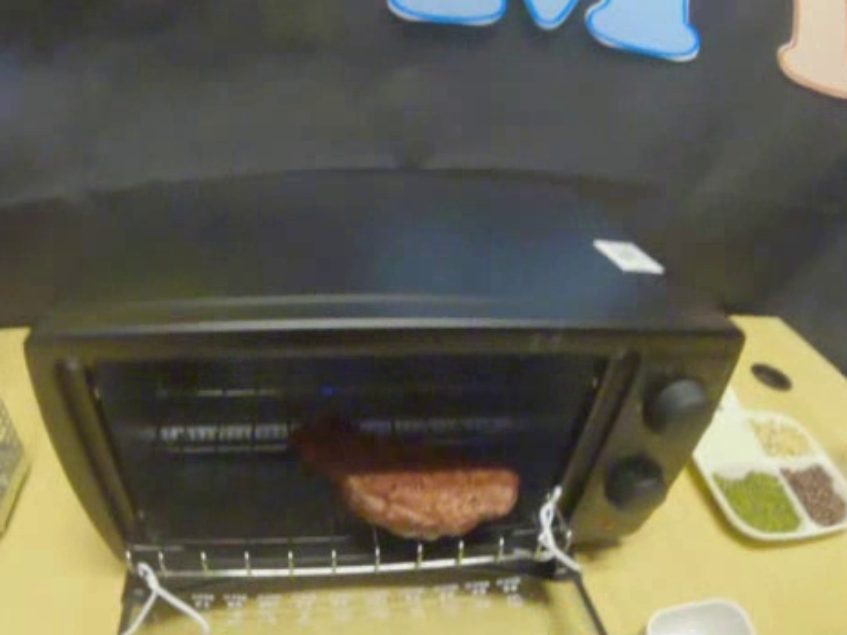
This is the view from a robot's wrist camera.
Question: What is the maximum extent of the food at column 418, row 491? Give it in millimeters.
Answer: approx. 112 millimeters

